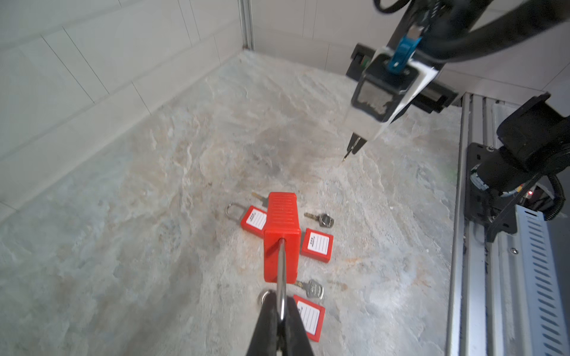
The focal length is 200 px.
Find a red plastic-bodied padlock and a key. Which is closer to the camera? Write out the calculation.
Red plastic-bodied padlock: pixel (282, 225), depth ≈ 11.0 cm
Key: pixel (325, 220), depth ≈ 35.3 cm
Compare the depths: 11.0 < 35.3
Closer to the camera: red plastic-bodied padlock
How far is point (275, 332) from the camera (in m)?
0.066
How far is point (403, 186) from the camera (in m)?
0.398
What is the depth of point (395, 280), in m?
0.304
